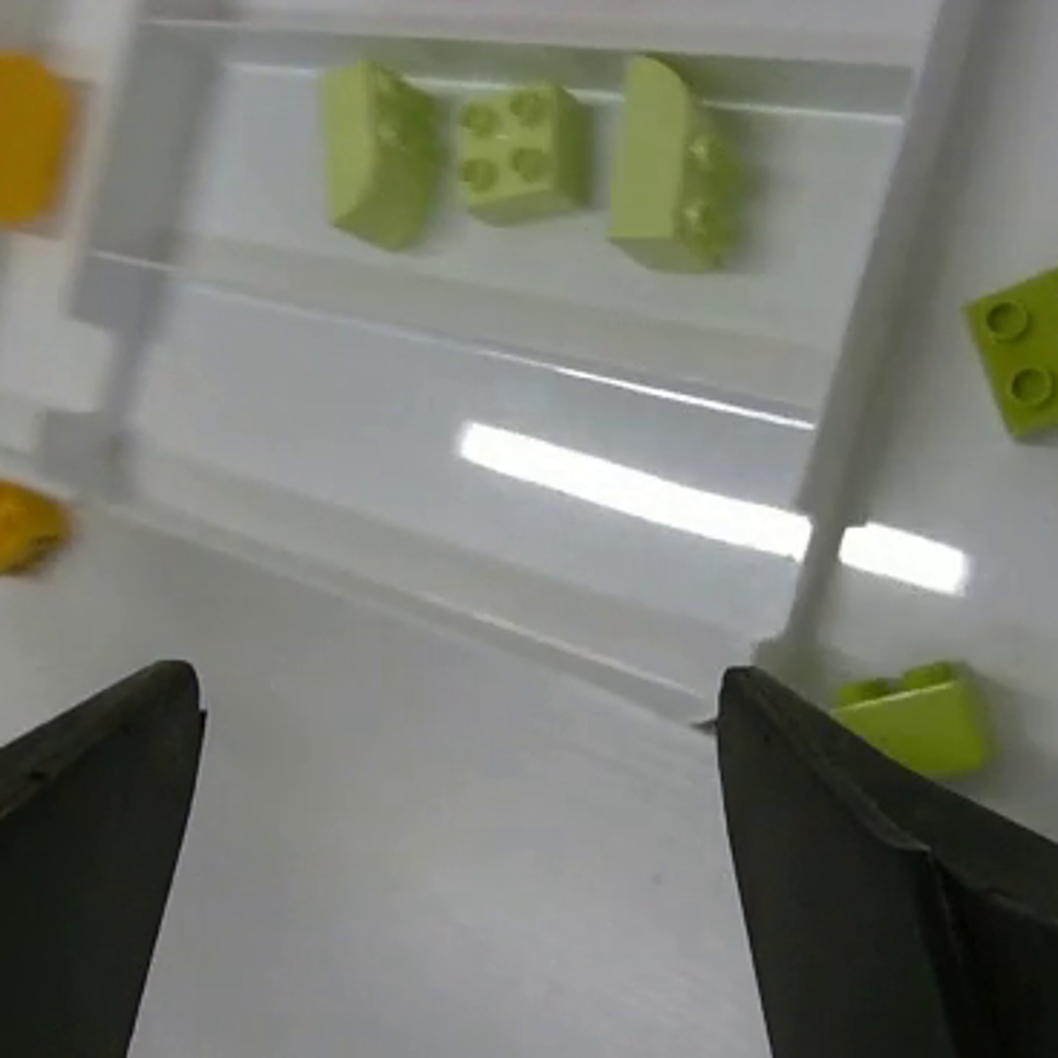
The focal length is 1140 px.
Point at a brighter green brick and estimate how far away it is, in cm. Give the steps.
Location: (379, 119)
Edges: (379, 64), (388, 248)
Span in pixels = sqrt((388 - 379)^2 + (248 - 64)^2) = 184 px
True span ≈ 5.3 cm
Depth = focal length * true span / span in pixels = 1140 * 5.3 / 184 = 32.8 cm
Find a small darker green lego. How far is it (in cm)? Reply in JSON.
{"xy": [923, 722], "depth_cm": 24.5}
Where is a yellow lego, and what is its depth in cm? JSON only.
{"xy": [1, 110], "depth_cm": 41.5}
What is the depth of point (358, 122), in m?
0.330
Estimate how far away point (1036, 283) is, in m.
0.250
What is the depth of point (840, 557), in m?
0.285
